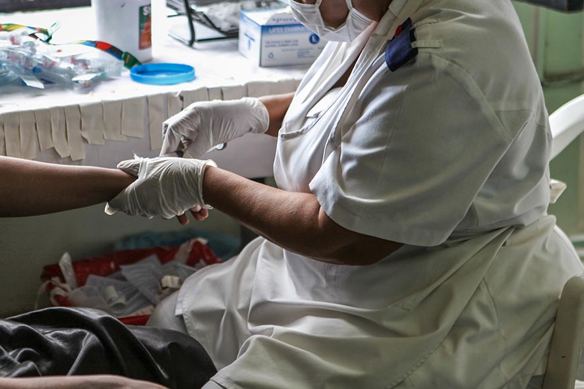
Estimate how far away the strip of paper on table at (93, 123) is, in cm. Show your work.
Edge pixels: (91, 103), (93, 144)
Actual span ≈ 8.5 cm
Apparent span = √((93 - 91)² + (144 - 103)²) = 41 px
Focal length ≈ 870 px
Depth = focal length × actual span / apparent span = 870 × 8.5 / 41 = 180.4 cm
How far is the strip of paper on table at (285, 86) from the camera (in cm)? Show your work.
Edge pixels: (265, 87), (299, 84)
Actual span ≈ 7.4 cm
Apparent span = √((299 - 265)² + (87 - 84)²) = 34 px
Depth = focal length × actual span / apparent span = 870 × 7.4 / 34 = 189.4 cm
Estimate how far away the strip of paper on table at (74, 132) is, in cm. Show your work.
Edge pixels: (71, 105), (77, 160)
Actual span ≈ 11.4 cm
Apparent span = √((77 - 71)² + (160 - 105)²) = 55 px
Depth = focal length × actual span / apparent span = 870 × 11.4 / 55 = 180.3 cm
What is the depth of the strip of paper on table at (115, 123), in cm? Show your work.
Edge pixels: (111, 101), (114, 140)
Actual span ≈ 8.3 cm
Apparent span = √((114 - 111)² + (140 - 101)²) = 39 px
Depth = focal length × actual span / apparent span = 870 × 8.3 / 39 = 185.2 cm
